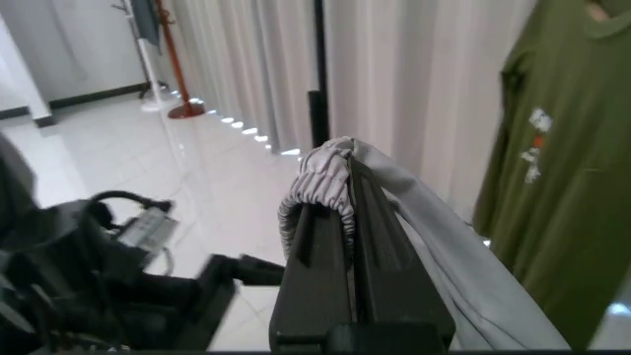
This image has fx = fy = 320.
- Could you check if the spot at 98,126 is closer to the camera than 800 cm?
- yes
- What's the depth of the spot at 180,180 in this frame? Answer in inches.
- 78.7 in
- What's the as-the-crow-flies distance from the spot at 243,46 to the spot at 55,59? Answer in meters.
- 3.320 m
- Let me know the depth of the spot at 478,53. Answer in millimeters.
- 1048 mm
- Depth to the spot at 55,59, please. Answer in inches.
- 154.0 in
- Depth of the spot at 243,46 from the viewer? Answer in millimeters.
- 2140 mm
